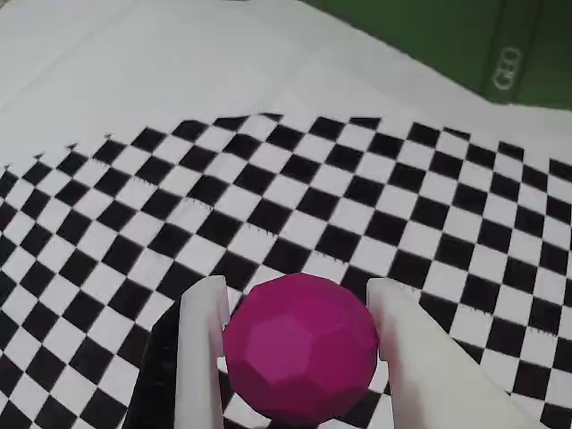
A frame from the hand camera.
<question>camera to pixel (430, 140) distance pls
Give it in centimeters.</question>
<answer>30.9 centimetres</answer>
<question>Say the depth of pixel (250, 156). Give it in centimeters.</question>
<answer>29.1 centimetres</answer>
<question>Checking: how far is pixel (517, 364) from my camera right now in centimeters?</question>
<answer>21.4 centimetres</answer>
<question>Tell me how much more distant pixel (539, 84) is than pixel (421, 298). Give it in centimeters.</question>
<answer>8.9 centimetres</answer>
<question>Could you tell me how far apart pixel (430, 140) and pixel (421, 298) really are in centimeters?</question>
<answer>11.6 centimetres</answer>
